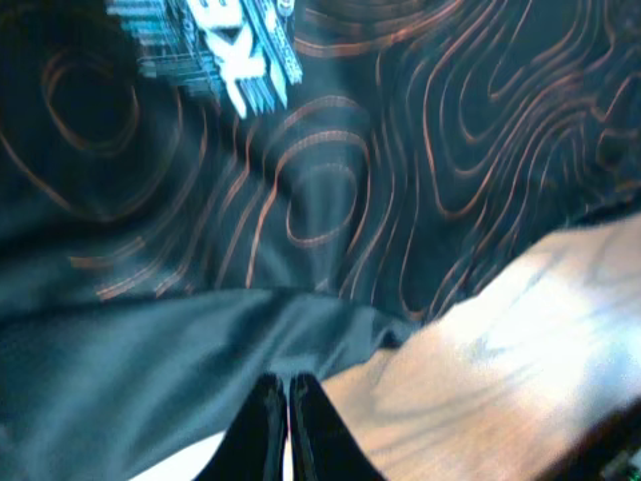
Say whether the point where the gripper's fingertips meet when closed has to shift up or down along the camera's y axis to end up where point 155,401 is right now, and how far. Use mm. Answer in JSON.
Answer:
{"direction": "down", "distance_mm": 22}

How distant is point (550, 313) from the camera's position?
33.2 cm

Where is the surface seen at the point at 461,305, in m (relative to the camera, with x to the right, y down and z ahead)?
(0.084, 0.039, 0.267)

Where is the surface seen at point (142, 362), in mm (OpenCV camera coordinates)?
(-59, 41, 139)

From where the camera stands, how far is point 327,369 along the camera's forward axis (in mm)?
186

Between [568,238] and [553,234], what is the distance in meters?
0.022

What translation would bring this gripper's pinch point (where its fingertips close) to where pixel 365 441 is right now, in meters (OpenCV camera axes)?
(0.032, 0.076, 0.144)

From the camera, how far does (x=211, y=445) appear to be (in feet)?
0.592

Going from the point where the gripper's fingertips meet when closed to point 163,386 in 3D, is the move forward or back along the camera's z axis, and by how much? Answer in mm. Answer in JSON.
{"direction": "forward", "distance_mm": 51}

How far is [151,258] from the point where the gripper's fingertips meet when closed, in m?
0.067

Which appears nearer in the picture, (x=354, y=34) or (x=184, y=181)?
(x=184, y=181)

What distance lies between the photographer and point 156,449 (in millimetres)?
151

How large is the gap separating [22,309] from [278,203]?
3.64 inches

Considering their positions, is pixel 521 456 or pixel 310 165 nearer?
pixel 310 165

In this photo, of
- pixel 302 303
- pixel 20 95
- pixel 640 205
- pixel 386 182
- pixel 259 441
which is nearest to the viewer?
pixel 259 441

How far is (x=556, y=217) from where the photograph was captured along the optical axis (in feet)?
0.995

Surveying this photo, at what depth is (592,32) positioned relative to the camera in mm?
291

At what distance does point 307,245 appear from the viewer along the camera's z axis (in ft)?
0.582

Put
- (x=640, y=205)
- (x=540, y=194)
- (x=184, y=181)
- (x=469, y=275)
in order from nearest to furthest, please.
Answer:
(x=184, y=181) < (x=469, y=275) < (x=540, y=194) < (x=640, y=205)

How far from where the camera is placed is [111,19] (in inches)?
4.96

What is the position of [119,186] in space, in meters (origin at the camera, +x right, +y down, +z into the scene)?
(-0.062, -0.017, 0.128)

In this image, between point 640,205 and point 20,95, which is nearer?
point 20,95

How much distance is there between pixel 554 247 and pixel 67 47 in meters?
0.315

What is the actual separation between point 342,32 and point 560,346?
0.974 feet

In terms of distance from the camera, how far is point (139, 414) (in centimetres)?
14.3

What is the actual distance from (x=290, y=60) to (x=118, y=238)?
95 mm

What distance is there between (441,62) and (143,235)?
16.7 centimetres
